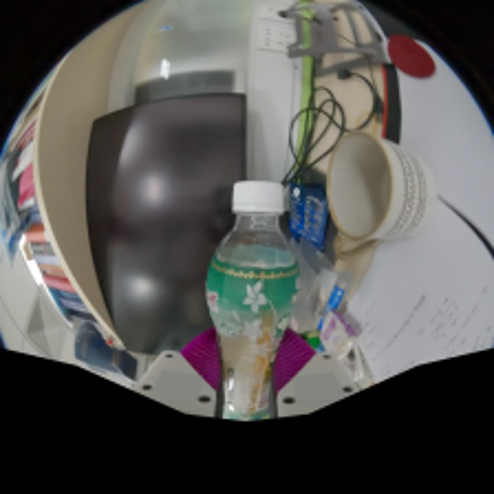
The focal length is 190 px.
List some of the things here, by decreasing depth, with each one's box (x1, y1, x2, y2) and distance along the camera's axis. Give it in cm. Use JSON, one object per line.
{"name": "black cable", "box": [282, 55, 382, 185], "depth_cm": 37.0}
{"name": "blue packet", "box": [289, 183, 329, 251], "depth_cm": 31.5}
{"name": "black monitor", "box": [86, 95, 247, 355], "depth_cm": 28.5}
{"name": "white mug", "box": [326, 132, 437, 243], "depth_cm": 16.6}

